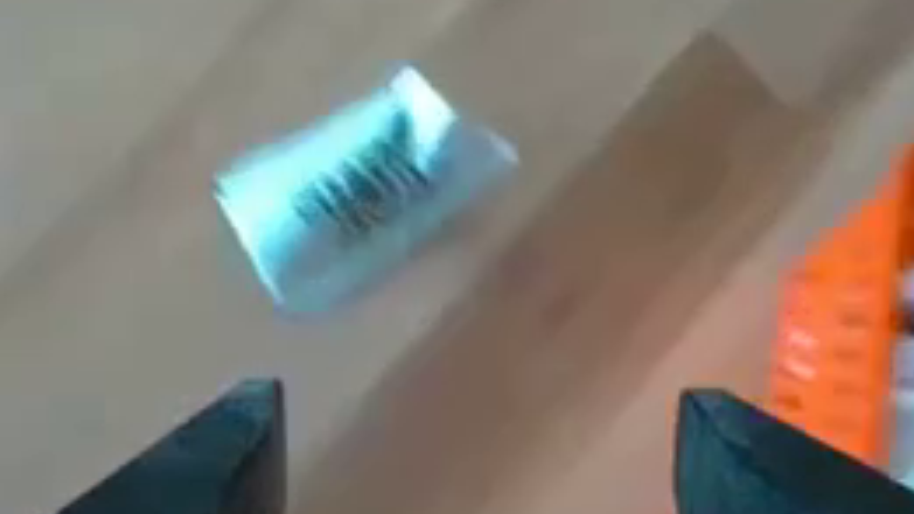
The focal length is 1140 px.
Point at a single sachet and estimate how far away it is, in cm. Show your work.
Pixel: (362, 187)
Edge pixels: (248, 255), (483, 123)
Apparent span = sqrt((483 - 248)^2 + (255 - 123)^2) = 270 px
Real span ≈ 6.2 cm
Distance from the camera = focal length * real span / apparent span = 1140 * 6.2 / 270 = 26.2 cm
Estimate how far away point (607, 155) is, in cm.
26.7
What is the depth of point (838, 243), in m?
0.24
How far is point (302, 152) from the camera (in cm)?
24.5
